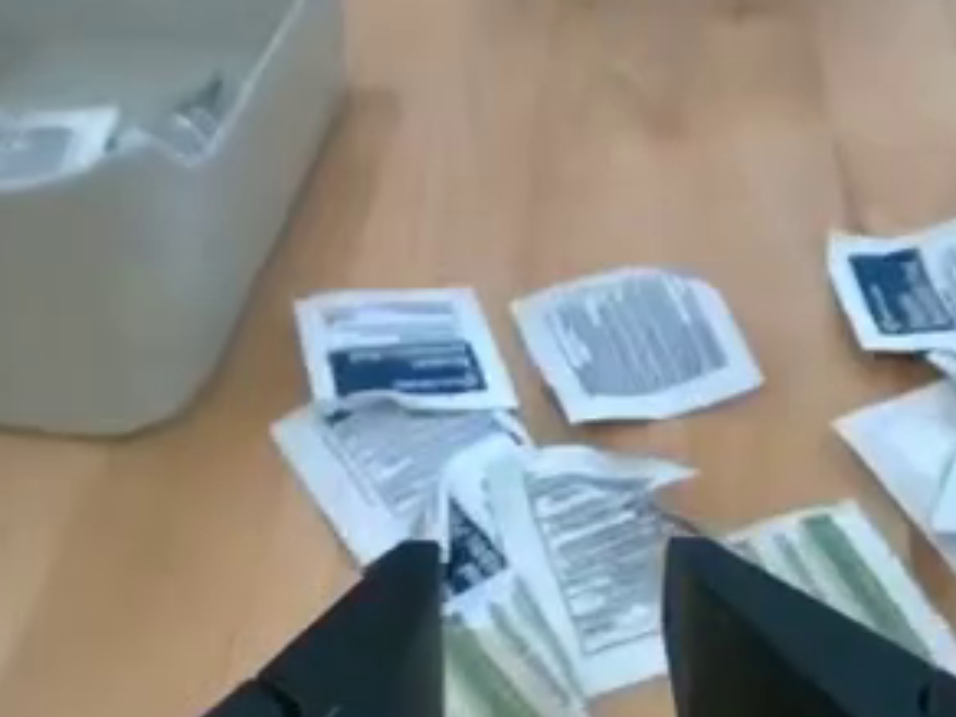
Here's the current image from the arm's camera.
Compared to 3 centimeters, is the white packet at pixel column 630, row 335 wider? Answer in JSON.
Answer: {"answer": true}
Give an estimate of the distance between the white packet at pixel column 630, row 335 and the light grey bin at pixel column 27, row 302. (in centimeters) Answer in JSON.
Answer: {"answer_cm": 14.4}
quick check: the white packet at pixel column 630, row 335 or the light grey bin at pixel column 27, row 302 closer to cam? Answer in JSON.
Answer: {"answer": "light grey bin"}
